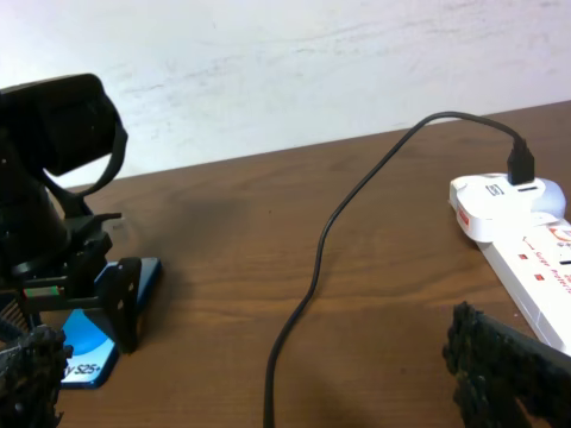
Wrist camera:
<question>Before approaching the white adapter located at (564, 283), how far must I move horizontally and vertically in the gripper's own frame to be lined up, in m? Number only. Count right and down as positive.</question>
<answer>0.206, 0.073</answer>
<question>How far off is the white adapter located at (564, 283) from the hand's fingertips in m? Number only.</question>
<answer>0.257</answer>
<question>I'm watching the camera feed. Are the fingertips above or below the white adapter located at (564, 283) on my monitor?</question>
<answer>below</answer>
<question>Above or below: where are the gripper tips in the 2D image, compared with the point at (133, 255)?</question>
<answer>below</answer>
